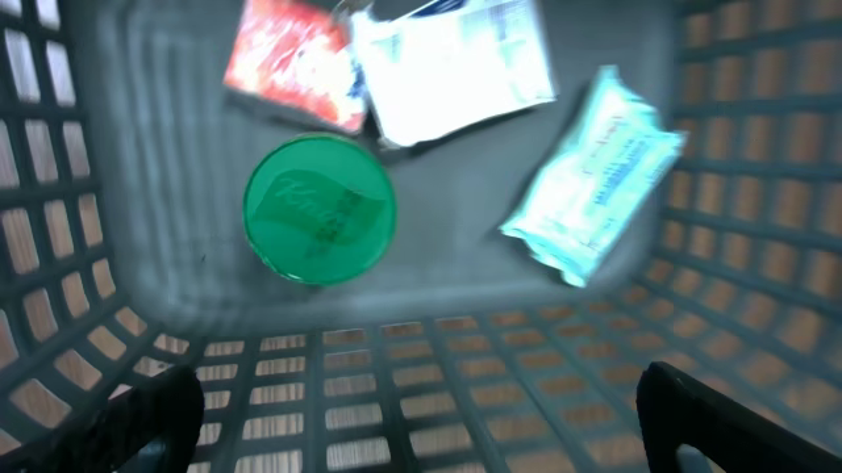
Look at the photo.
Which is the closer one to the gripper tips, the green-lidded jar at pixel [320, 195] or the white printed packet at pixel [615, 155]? green-lidded jar
